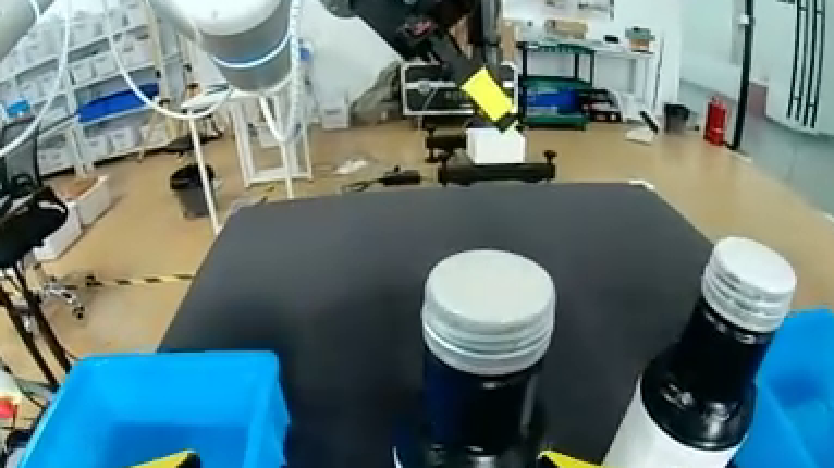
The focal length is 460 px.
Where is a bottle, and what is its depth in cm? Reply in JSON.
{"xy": [473, 442], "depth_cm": 14.7}
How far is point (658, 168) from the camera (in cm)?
274.2
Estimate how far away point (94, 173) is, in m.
3.613
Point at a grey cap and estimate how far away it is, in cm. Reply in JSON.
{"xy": [488, 301], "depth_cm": 12.6}
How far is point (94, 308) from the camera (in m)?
1.824
